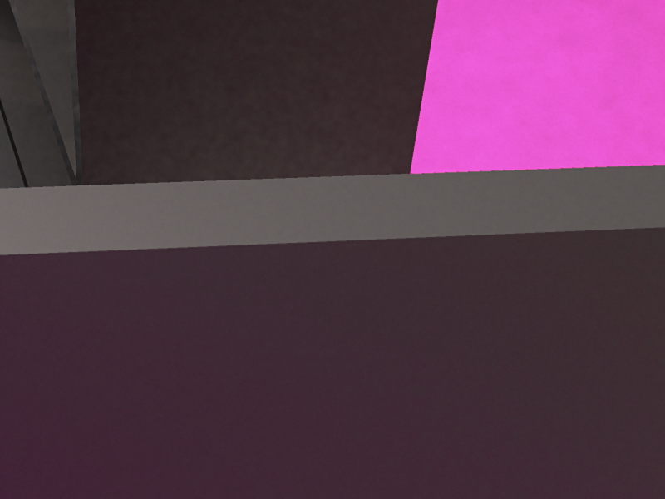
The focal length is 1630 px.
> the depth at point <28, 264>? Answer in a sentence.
Seen from the camera, point <28, 264> lies at a depth of 35.2 cm.
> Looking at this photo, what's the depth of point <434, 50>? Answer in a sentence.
Point <434, 50> lies at roughly 243.9 cm from the camera.
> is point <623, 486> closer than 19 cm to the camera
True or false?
False.
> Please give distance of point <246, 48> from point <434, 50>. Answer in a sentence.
The direct distance between point <246, 48> and point <434, 50> works out to 173.8 cm.
